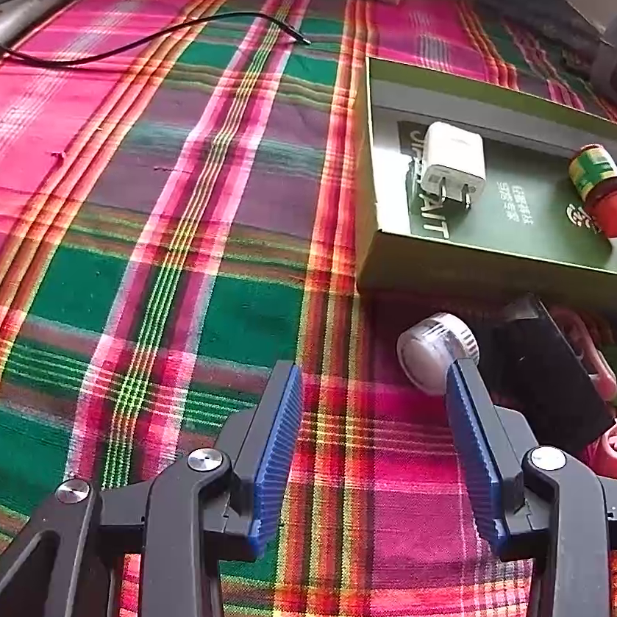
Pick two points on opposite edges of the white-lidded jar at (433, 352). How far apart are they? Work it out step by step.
Actual span ≈ 2.9 cm
Edge pixels: (408, 377), (464, 323)
Span in the image = √((464 − 408)² + (377 − 323)²) = 78 px
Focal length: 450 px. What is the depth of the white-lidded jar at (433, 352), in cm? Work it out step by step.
Depth = focal length × actual span / span in the image = 450 × 2.9 / 78 = 16.7 cm
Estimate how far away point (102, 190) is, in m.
0.19
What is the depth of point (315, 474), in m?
0.14
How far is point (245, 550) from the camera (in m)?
0.06
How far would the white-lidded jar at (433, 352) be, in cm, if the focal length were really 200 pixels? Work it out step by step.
Depth = focal length × actual span / span in the image = 200 × 2.9 / 78 = 7.4 cm
